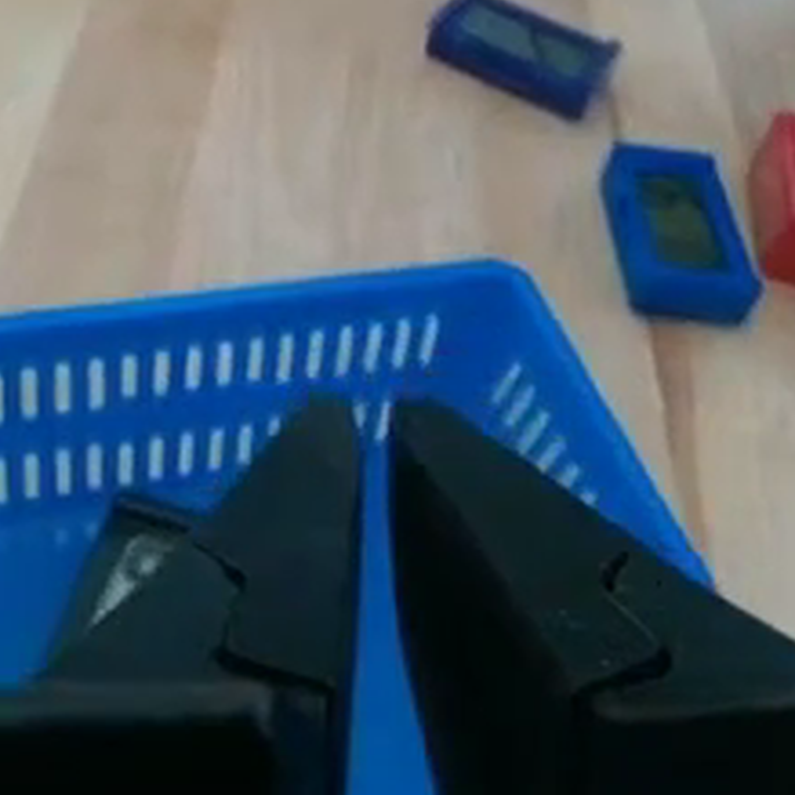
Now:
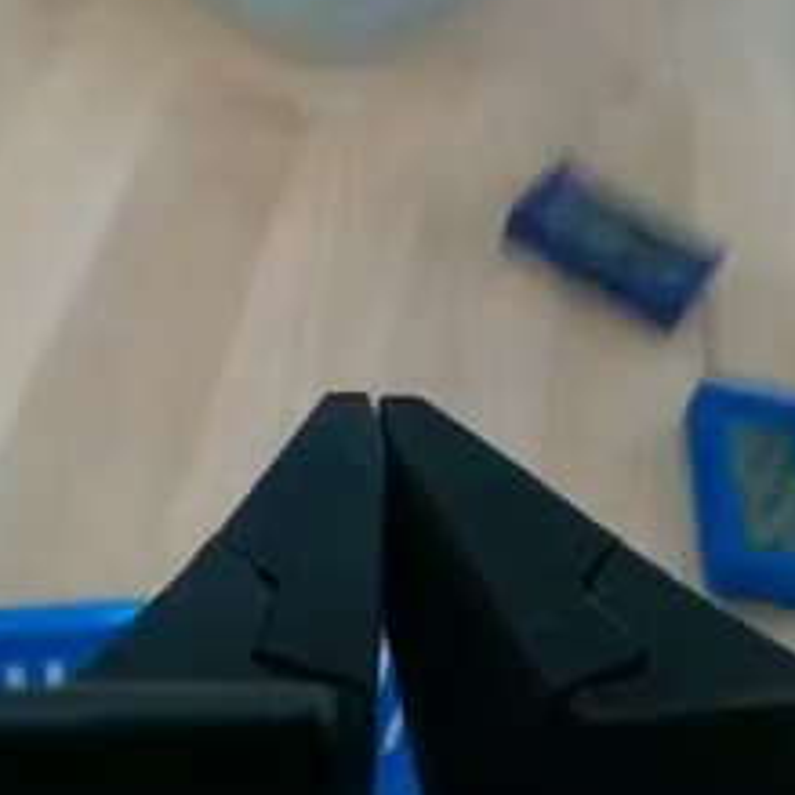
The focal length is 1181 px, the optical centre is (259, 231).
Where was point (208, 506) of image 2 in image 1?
[195, 278]
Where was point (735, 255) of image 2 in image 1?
[628, 51]
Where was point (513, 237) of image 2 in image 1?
[435, 49]
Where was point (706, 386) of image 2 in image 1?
[615, 153]
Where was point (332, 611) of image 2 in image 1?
on the gripper
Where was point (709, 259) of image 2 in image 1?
[606, 55]
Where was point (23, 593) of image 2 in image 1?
hidden
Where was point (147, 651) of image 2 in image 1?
on the gripper
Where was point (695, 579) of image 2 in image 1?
[622, 302]
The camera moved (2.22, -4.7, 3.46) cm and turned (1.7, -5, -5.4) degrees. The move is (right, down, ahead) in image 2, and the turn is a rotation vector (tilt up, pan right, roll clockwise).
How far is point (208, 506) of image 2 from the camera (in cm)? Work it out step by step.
Same point in image 1: (195, 278)
Lens distortion: small
Without the rotation = (195, 278) rotated by (-1.7, 5, 5.4) degrees = (292, 312)
Shift in y = 312 - 506 = -194 px
Pixels from centre = 312 - 231 = 81 px
Depth = (focal length * move down - pixels from centre * move ahead) / shift = (1181 * (-4.7) - 81 * 3.46) / (-194) = (-5550.7 - 280.26) / (-194) = -5830.96 / (-194) = 30.1 cm
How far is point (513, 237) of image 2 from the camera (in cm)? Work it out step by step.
Same point in image 1: (435, 49)
Lens distortion: small
Without the rotation = (435, 49) rotated by (-1.7, 5, 5.4) degrees = (556, 104)
Shift in y = 104 - 237 = -133 px
Pixels from centre = 104 - 231 = -127 px
Depth = (focal length * move down - pixels from centre * move ahead) / shift = (1181 * (-4.7) - (-127) * 3.46) / (-133) = (-5550.7 - (-439.42)) / (-133) = -5111.28 / (-133) = 38.4 cm
